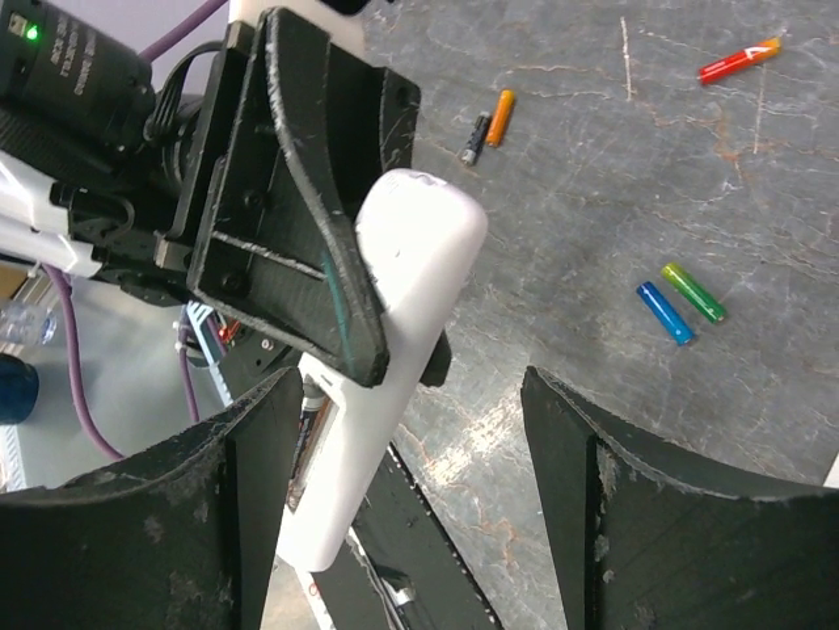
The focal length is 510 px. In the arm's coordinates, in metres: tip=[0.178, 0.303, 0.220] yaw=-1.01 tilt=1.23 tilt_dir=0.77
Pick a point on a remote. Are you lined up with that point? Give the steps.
Remote: pixel (408, 290)
Spot straight below the gripper: (409, 378)
Error right in the image ~ 0.005 m
Error up in the image ~ 0.024 m
Image right, in the arm's axes = (cos(yaw), sin(yaw)) = (cos(-1.01), sin(-1.01)) = (0.532, -0.847)
Image up, in the arm's axes = (-sin(yaw), cos(yaw)) = (0.847, 0.532)
Move = error right * image right + error up * image up = 0.005 * (0.532, -0.847) + 0.024 * (0.847, 0.532) = (0.023, 0.009) m
Goal = tip + move = (0.178, 0.303) + (0.023, 0.009) = (0.201, 0.312) m
Distance to move = sqrt(0.023**2 + 0.009**2) = 0.025 m
Lined up (within 0.02 m)? 0.025 >= 0.02, so no
